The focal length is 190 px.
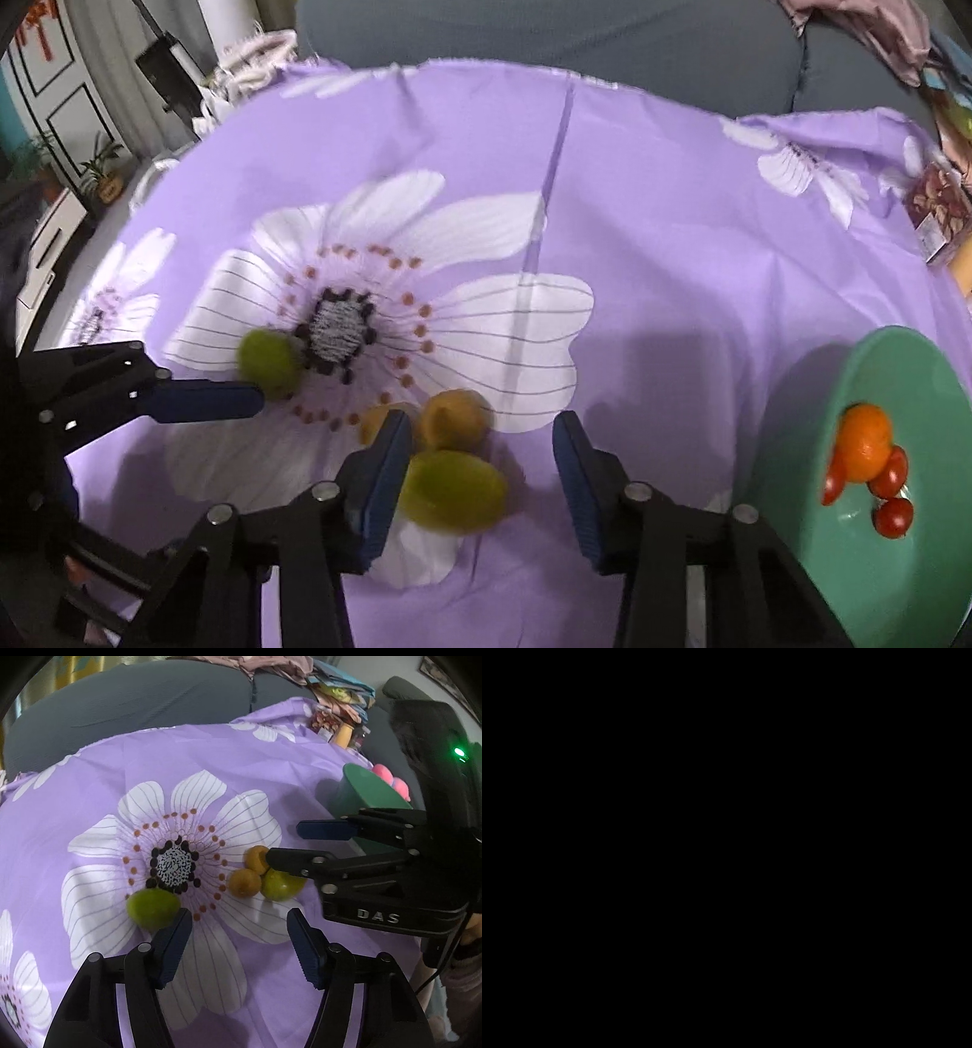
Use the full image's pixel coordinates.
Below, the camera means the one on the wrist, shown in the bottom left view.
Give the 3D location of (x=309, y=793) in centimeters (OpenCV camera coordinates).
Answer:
(9.0, -9.0, 21.8)

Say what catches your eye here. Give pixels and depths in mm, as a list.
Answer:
- purple flowered cloth [270, 756]: 307 mm

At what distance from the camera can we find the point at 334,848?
189 mm

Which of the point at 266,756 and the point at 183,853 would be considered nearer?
the point at 183,853

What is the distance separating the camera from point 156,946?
0.075m

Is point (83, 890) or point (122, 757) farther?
point (122, 757)

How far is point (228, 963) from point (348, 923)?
0.096m

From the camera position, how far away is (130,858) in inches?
5.29

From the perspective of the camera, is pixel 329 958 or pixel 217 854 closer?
pixel 329 958

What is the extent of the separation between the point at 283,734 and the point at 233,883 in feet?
1.309

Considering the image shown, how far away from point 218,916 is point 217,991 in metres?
0.063

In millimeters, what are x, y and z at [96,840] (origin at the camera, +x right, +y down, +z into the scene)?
(-127, -20, 128)

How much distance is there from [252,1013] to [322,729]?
70.8 cm

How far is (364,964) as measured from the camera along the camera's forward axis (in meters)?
0.060

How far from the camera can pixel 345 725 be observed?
1.606 ft

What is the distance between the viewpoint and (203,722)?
0.390m

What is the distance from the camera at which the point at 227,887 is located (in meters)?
0.164

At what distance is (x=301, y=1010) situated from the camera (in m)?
0.111
